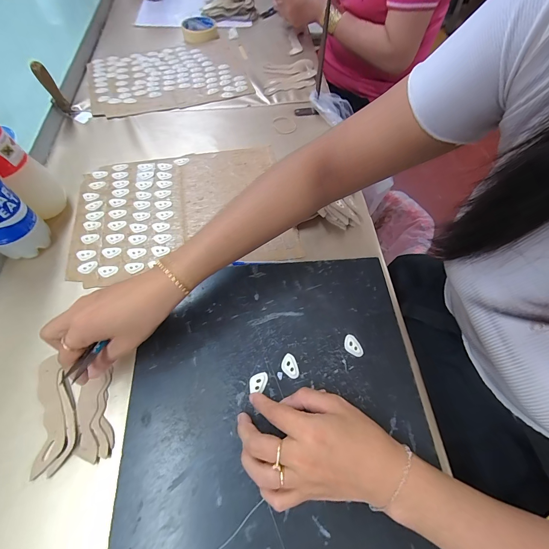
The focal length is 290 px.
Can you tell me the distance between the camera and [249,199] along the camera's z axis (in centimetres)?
31.3

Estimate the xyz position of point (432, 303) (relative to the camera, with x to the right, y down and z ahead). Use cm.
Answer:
(21.4, 3.9, 39.3)

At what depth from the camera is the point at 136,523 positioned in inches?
9.91

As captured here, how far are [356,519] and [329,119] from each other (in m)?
0.597

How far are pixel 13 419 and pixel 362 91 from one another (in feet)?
3.041

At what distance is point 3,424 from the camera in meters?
0.309

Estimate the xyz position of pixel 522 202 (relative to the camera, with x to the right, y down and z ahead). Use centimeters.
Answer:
(16.0, -4.7, 18.7)

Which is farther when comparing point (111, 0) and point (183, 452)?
point (111, 0)

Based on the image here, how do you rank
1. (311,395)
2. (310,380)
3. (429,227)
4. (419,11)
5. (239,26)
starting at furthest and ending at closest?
1. (429,227)
2. (239,26)
3. (419,11)
4. (310,380)
5. (311,395)

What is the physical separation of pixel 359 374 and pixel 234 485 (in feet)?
0.534

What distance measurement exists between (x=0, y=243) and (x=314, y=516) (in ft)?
1.532

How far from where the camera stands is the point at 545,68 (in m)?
0.176

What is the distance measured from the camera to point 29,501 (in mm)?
275

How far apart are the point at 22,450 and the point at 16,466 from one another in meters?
0.014

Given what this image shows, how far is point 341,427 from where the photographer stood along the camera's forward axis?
0.792 ft

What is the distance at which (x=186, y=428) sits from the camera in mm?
289

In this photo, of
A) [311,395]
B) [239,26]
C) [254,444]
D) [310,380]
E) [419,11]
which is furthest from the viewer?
[239,26]

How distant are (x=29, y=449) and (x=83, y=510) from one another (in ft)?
0.275

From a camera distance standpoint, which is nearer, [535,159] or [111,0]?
[535,159]

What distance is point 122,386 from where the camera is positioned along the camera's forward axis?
32.4 centimetres

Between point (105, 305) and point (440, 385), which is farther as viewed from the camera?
point (440, 385)

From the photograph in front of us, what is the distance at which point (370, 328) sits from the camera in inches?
13.52

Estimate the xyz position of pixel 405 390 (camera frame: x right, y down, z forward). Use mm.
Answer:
(139, 124, 310)
